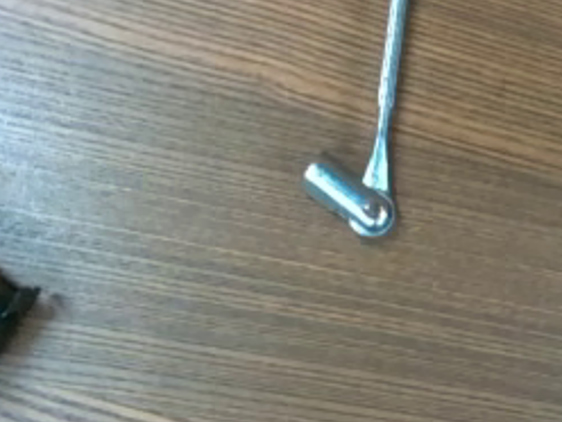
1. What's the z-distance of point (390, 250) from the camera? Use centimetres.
The camera is 27.0 cm from point (390, 250).
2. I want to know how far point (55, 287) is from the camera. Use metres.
About 0.270 m.
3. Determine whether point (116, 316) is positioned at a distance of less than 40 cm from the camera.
yes
